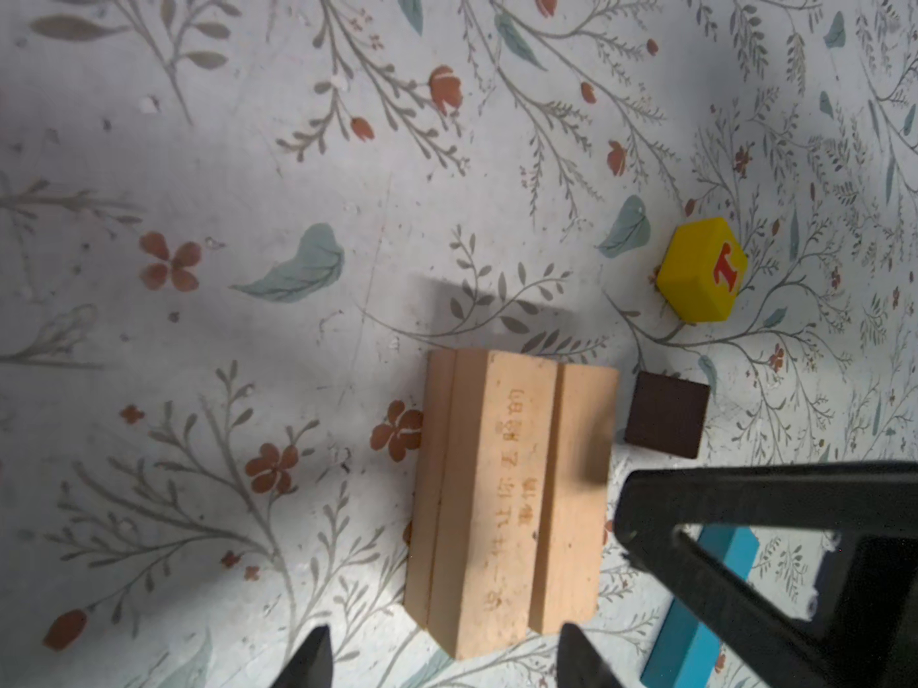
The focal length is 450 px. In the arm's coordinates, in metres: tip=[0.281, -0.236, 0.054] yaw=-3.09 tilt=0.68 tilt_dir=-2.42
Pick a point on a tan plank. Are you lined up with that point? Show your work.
Tan plank: pixel (502, 384)
Spot straight below the gripper: (361, 577)
Gap right in the picture ~ 0.026 m
Gap up in the picture ~ 0.052 m
Picture right, in the arm's axes = (cos(yaw), sin(yaw)) = (cos(-3.09), sin(-3.09)) = (-0.999, -0.052)
Picture up, in the arm's axes = (-sin(yaw), cos(yaw)) = (0.052, -0.999)
Move = gap right * picture right + gap up * picture up = 0.026 * (-0.999, -0.052) + 0.052 * (0.052, -0.999) = (-0.023, -0.053) m
Goal = tip + move = (0.281, -0.236) + (-0.023, -0.053) = (0.258, -0.289) m
Length of the move = sqrt((-0.023)**2 + (-0.053)**2) = 0.058 m
Lined up (within 0.02 m)? 0.058 >= 0.02, so no
